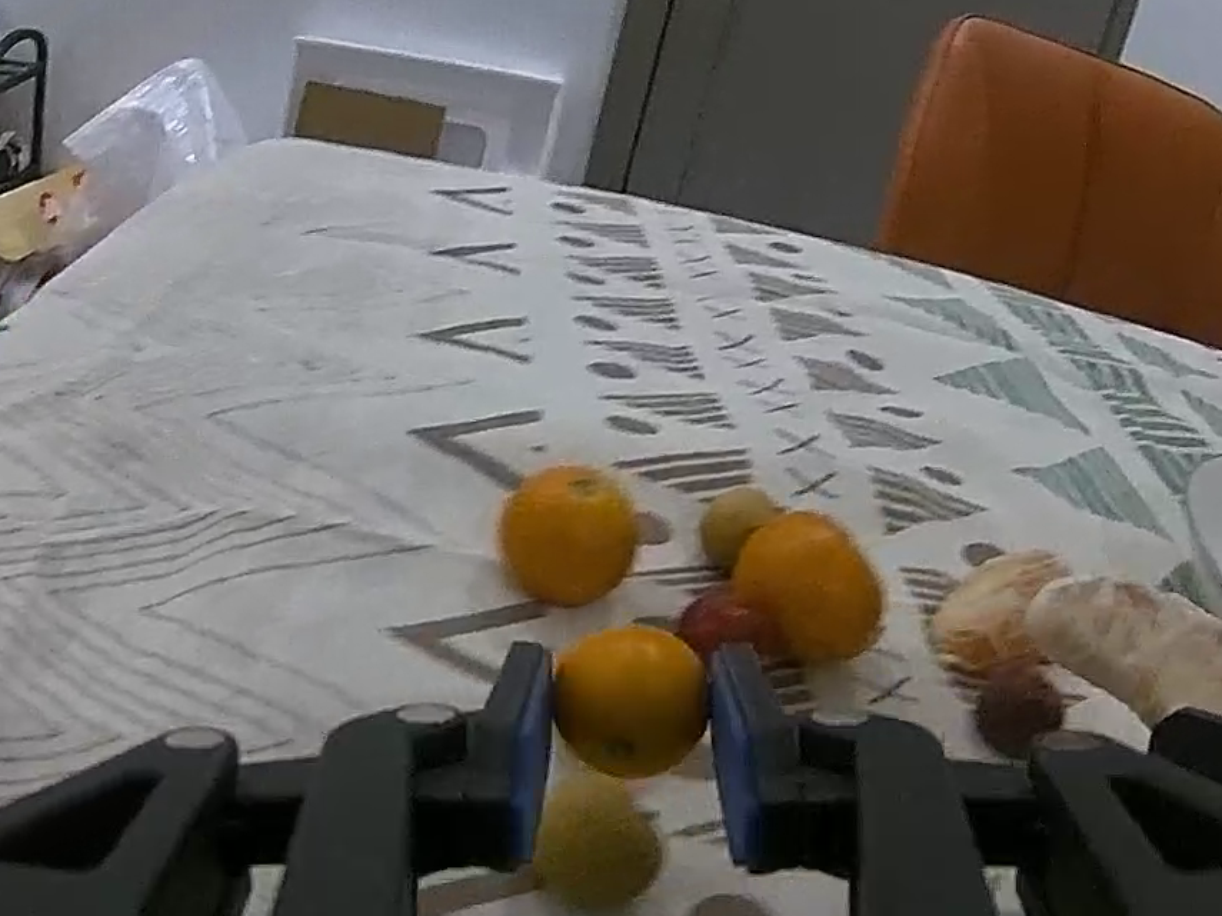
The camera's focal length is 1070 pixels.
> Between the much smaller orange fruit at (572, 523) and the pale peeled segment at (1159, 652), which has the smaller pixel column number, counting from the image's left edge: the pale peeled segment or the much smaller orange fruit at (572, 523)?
The much smaller orange fruit.
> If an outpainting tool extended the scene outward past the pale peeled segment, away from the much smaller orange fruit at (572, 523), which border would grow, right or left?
Right.
